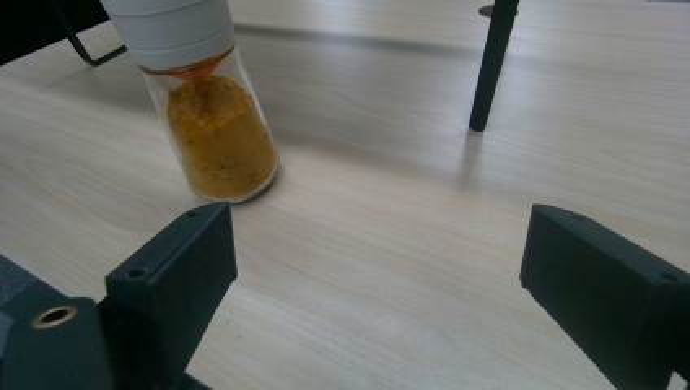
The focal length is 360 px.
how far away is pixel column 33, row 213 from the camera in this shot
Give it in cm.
about 19.9 cm
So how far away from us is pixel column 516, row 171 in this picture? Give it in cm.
about 19.3 cm
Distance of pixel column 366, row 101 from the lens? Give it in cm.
about 25.3 cm
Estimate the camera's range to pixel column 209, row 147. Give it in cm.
about 16.4 cm
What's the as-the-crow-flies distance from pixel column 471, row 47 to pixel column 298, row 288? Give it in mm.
about 255 mm
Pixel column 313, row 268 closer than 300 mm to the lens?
yep
